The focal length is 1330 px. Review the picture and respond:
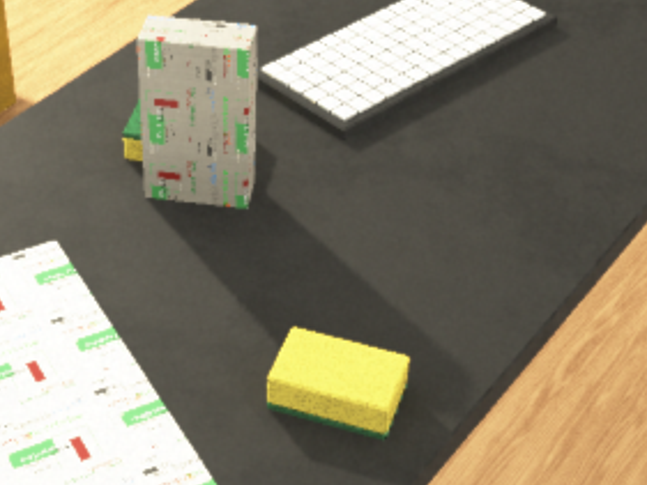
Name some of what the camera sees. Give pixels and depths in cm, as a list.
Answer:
- keyboard [401, 54]: 129.7 cm
- sponge [337, 382]: 93.0 cm

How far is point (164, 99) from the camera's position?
106.7cm

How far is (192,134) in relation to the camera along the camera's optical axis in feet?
3.56

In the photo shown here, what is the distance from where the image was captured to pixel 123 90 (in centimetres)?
125.9

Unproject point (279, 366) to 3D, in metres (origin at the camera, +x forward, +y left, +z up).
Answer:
(0.940, 0.031, -0.088)

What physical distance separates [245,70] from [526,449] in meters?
0.99

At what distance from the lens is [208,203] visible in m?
1.13

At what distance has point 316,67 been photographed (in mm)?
1272

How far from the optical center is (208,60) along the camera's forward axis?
1039 mm

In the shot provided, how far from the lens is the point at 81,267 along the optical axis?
1060 millimetres

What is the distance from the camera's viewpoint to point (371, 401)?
3.014 ft

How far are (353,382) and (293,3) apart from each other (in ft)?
1.91

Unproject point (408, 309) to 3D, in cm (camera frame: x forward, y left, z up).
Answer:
(104.1, -6.6, -5.2)

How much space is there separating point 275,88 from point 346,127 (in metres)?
0.09
